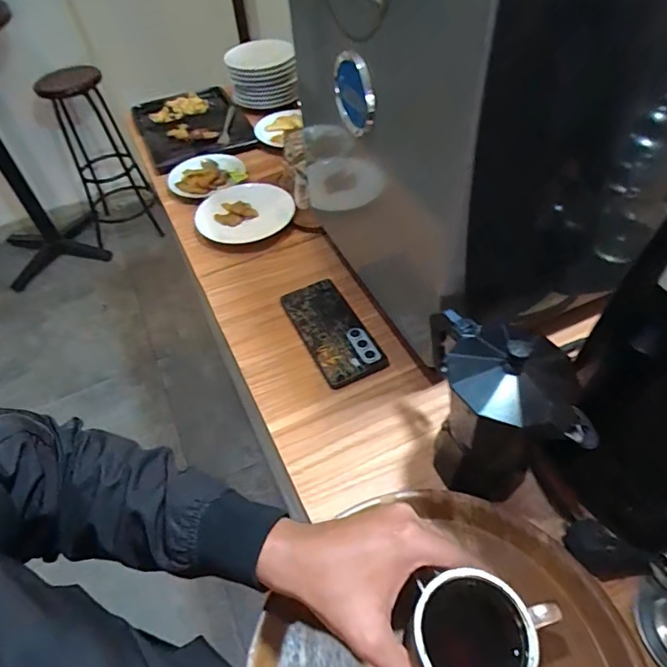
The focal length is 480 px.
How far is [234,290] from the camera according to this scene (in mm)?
677

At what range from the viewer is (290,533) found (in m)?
0.353

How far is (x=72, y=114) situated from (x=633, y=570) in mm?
2225

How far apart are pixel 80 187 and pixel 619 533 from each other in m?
2.435

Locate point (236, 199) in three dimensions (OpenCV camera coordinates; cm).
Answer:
(-16.0, -22.2, 78.7)

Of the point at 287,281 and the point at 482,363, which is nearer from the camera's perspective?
the point at 482,363

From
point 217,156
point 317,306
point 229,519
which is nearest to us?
point 229,519

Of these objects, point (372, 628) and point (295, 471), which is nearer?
point (372, 628)

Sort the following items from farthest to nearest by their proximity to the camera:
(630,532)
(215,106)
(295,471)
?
1. (215,106)
2. (295,471)
3. (630,532)

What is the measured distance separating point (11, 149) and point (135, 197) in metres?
0.532

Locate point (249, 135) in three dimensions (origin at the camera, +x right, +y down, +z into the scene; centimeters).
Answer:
(-16.2, -38.4, 92.1)

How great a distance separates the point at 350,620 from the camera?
1.023 ft

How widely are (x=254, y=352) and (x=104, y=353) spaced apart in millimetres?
1515

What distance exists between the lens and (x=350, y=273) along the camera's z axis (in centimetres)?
68.3

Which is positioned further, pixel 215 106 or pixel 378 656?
pixel 215 106

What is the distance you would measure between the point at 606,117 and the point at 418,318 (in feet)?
1.156

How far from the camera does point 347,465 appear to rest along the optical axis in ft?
1.614

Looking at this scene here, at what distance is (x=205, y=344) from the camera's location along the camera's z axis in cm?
187.4

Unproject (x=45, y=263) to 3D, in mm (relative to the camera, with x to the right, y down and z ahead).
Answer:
(-1416, -343, 2341)

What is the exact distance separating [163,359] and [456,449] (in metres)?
1.619

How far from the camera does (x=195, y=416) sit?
1817 millimetres

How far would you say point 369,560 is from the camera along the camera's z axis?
1.069 feet

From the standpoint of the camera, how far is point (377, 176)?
77.3 centimetres
